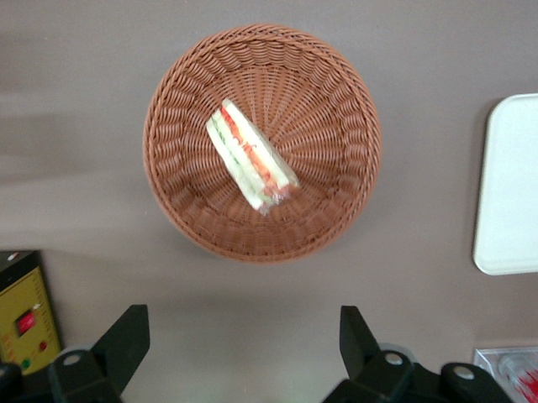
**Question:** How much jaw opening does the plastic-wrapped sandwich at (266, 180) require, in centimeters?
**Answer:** 5.6 centimeters.

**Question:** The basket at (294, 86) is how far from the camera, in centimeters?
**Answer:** 41.8 centimeters.

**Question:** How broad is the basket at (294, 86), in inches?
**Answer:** 11.3 inches.

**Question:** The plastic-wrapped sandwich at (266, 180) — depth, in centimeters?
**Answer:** 34.3 centimeters.

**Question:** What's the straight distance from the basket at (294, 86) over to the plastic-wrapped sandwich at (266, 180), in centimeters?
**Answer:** 15.2 centimeters.

